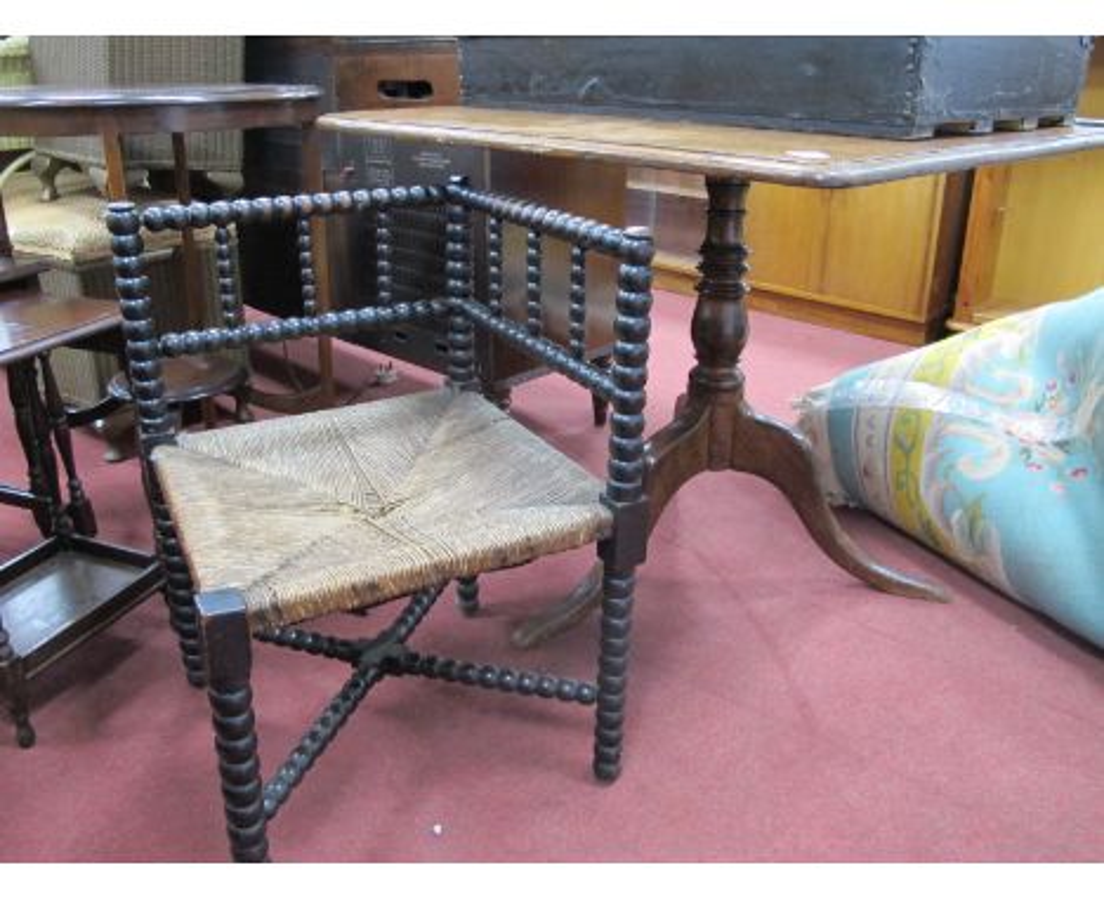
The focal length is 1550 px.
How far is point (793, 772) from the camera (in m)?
1.947
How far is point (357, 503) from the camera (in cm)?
178.8
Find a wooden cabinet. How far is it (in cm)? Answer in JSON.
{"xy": [826, 248], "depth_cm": 380.3}
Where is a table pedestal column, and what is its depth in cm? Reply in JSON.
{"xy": [730, 428], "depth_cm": 224.7}
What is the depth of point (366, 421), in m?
1.992
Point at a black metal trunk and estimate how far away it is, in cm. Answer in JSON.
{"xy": [791, 79], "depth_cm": 188.0}
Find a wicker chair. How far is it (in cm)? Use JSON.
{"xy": [383, 482], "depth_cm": 184.1}
